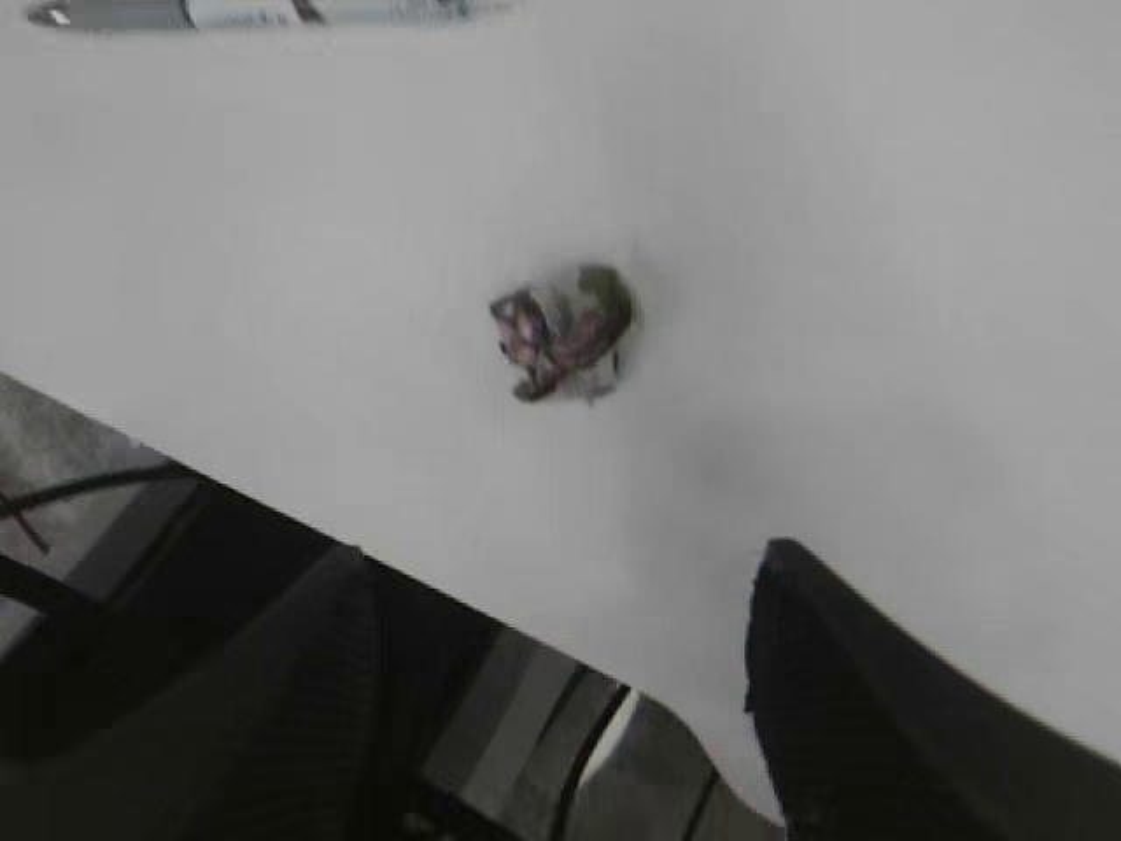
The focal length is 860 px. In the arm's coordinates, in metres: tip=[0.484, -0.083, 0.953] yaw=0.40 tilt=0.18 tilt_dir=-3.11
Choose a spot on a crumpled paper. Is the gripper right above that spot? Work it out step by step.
Crumpled paper: pixel (564, 335)
Spot straight below the gripper: (627, 292)
Offset right in the picture: about -0.017 m
Offset up in the picture: about -0.010 m
Picture right, in the arm's axes = (cos(yaw), sin(yaw)) = (cos(0.40), sin(0.40)) = (0.921, 0.389)
Picture up, in the arm's axes = (-sin(yaw), cos(yaw)) = (-0.389, 0.921)
Move = offset right * picture right + offset up * picture up = -0.017 * (0.921, 0.389) + (-0.010) * (-0.389, 0.921) = (-0.012, -0.016) m
Goal = tip + move = (0.484, -0.083) + (-0.012, -0.016) = (0.472, -0.099) m
Length of the move = sqrt((-0.012)^2 + (-0.016)^2) = 0.02000 m
Lined up (within 0.02 m)? 0.02000 >= 0.02, so no
